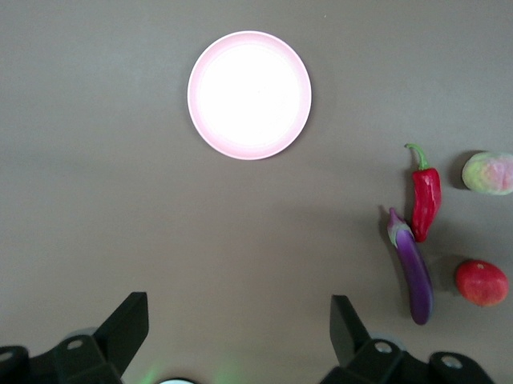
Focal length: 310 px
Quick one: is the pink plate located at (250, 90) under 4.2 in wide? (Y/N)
N
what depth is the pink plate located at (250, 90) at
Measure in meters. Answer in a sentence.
Relative to the camera, the pink plate located at (250, 90) sits at a depth of 0.507 m.
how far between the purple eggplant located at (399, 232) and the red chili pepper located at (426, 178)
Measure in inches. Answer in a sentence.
The 3D distance between the purple eggplant located at (399, 232) and the red chili pepper located at (426, 178) comes to 4.1 in.
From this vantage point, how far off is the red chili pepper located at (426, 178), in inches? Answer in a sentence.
In camera coordinates, the red chili pepper located at (426, 178) has a depth of 20.2 in.
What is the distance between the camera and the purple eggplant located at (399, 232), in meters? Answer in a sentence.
The distance from the camera to the purple eggplant located at (399, 232) is 0.539 m.
